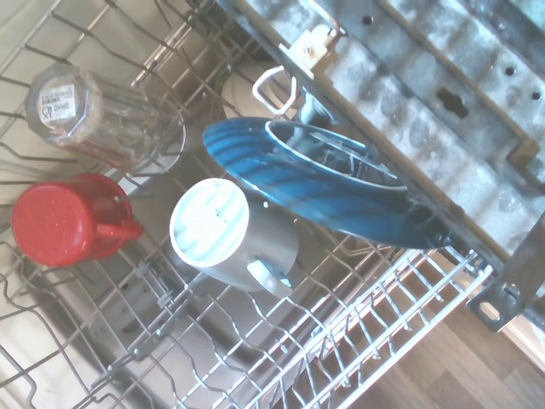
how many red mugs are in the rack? just one
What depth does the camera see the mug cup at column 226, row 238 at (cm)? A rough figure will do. That's 41 centimetres.
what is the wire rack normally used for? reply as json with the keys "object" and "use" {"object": "wire rack", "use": "holding dishes in place while they're washed"}
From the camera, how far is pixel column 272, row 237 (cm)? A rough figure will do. Roughly 43 centimetres from the viewpoint.
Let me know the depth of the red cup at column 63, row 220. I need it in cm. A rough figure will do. That's 47 centimetres.
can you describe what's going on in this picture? it's a view down into a wire dishwasher rack with some dishes in it, including mugs, a clear glass and a blue dish. a metal piece with holes covers the upper right corner, and a bit of wood-look floor shows at the bottom right.
